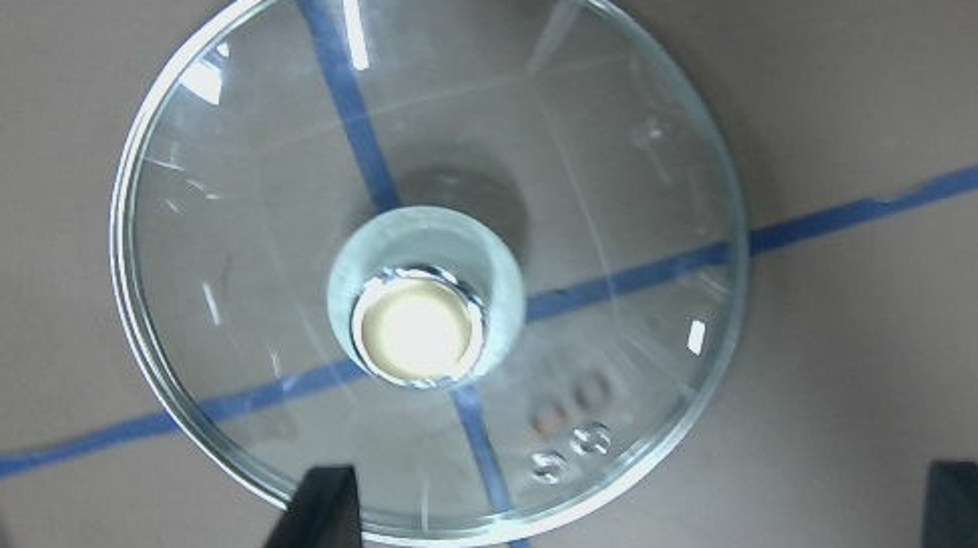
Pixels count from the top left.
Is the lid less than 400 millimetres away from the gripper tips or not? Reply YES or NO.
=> YES
